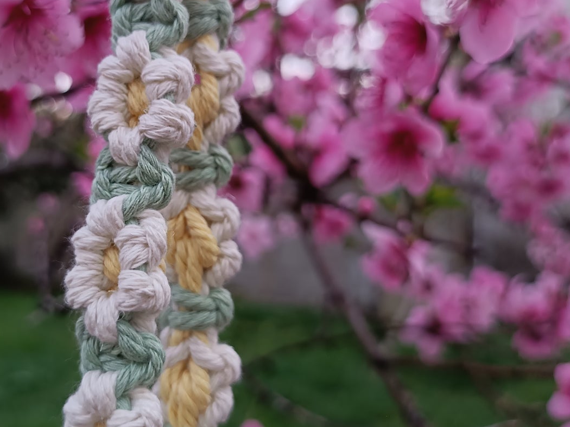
The estimate for the length of the daisy flower motif @ x=117, y=267 is 1.0 inches.
